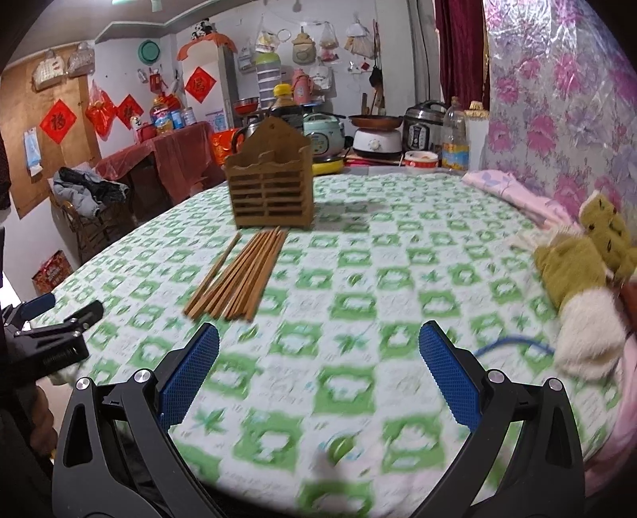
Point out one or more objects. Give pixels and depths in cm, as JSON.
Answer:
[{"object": "pink cloth", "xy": [513, 191], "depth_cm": 45.2}, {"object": "green-and-white checked tablecloth", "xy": [358, 279], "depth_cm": 28.5}, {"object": "wooden slatted holder", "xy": [270, 191], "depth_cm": 39.9}]

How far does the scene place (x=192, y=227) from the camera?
471 millimetres

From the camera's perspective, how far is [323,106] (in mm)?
2270

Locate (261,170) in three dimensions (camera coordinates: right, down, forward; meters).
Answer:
(-0.095, -0.140, 0.383)

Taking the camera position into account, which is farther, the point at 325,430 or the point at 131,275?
the point at 131,275

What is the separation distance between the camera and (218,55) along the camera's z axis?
1.755 meters

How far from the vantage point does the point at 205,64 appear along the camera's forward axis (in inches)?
71.22

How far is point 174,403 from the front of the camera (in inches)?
2.42

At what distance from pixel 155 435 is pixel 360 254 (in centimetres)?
31.4

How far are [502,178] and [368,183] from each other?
15.33 inches

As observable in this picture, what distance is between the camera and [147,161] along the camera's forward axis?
148.6 centimetres

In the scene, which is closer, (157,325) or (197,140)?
(157,325)

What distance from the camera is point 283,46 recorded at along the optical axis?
1888mm

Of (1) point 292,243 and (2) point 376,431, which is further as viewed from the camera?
(1) point 292,243

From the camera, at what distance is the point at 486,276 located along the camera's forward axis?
0.847 ft

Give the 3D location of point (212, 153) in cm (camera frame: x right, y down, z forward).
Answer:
(-103.0, -98.5, 207.2)

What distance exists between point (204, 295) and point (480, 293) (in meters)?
0.328

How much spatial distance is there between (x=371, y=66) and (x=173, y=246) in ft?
8.387
